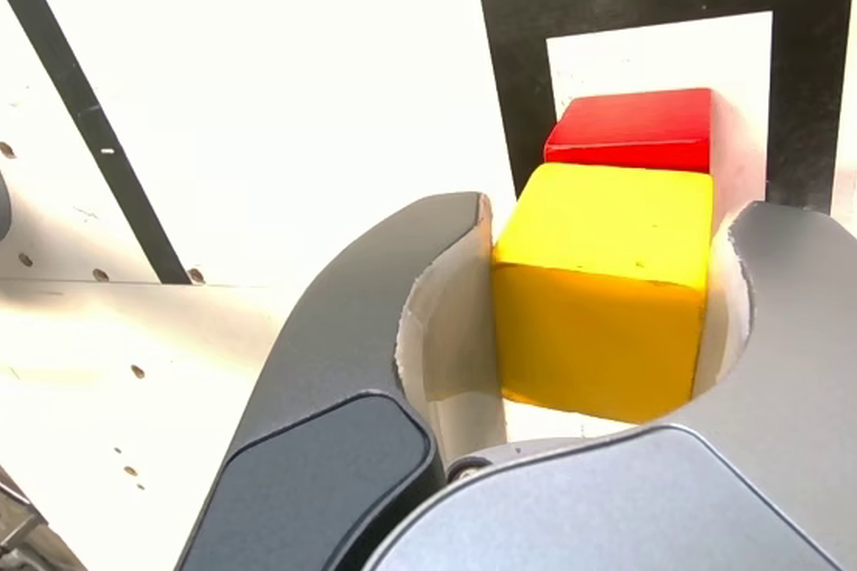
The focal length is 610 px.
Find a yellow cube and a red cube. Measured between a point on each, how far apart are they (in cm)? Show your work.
Yellow cube: at (607, 287), depth ≈ 10.7 cm
Red cube: at (636, 131), depth ≈ 15.3 cm
Gap across the image ≈ 4.0 cm
Depth gap = 15.3 - 10.7 = 4.6 cm
Straight-line distance = sqrt(gap across the image^2 + depth gap^2) = sqrt(4.0^2 + 4.6^2) = 6.1 cm
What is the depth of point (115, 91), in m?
0.24
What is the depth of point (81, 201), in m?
0.28
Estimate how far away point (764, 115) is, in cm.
17.2
